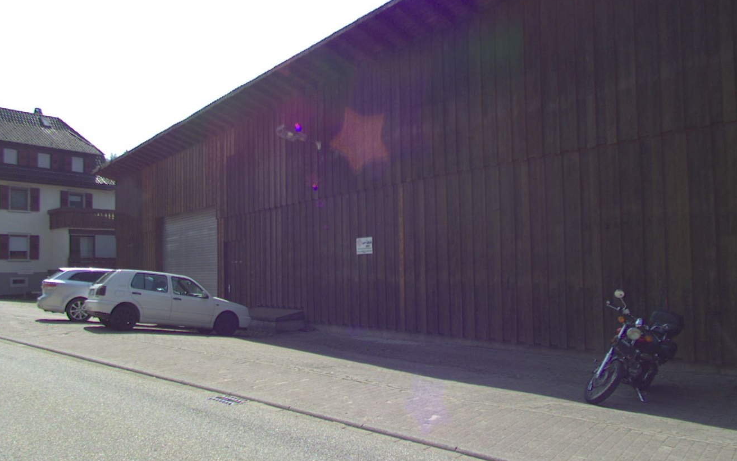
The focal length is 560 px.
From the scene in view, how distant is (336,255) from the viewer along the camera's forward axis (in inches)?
568

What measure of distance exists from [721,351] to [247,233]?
13406mm

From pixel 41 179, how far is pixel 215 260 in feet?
68.1

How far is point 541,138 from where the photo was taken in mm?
10161

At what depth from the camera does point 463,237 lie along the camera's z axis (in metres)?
11.4

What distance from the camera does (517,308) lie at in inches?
410

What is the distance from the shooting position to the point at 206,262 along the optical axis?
21.1 m

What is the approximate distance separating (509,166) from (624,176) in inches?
83.4

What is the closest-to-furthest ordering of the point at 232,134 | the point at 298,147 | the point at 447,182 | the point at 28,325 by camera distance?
the point at 447,182 < the point at 28,325 < the point at 298,147 < the point at 232,134

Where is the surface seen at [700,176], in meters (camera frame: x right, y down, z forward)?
(4.67, -0.73, 8.31)

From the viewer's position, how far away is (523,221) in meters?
10.4

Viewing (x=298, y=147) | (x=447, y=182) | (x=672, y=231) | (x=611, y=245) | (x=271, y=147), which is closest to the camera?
(x=672, y=231)

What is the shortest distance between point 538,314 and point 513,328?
601 millimetres

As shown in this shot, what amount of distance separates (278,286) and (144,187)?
12327 mm

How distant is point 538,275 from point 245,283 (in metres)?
10.6

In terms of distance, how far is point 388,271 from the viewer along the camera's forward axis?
1304cm

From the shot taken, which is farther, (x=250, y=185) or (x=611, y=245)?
(x=250, y=185)

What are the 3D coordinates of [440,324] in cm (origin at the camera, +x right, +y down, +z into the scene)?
(150, 191, 1180)

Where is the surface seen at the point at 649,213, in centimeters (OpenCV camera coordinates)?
(423, -25, 881)

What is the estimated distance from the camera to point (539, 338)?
33.1ft

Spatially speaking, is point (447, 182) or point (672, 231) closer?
point (672, 231)

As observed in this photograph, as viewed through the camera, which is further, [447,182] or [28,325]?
[28,325]

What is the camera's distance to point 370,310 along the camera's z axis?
13476 millimetres
